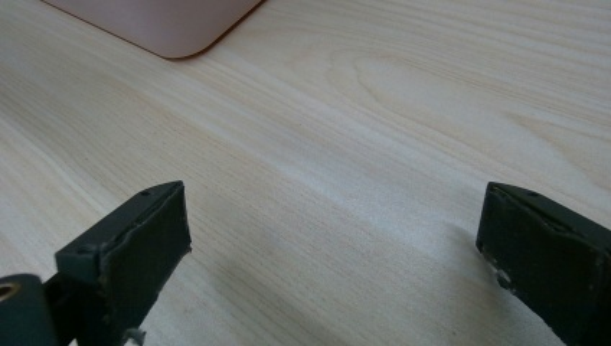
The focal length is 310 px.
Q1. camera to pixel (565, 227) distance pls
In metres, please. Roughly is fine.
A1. approximately 0.06 metres

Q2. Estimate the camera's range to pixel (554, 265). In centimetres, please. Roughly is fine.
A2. approximately 6 centimetres

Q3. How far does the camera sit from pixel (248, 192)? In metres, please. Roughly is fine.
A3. approximately 0.12 metres

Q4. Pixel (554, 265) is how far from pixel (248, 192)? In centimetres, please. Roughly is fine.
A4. approximately 9 centimetres

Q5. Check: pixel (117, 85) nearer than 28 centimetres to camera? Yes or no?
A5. yes

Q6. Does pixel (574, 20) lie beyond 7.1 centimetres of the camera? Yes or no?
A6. yes

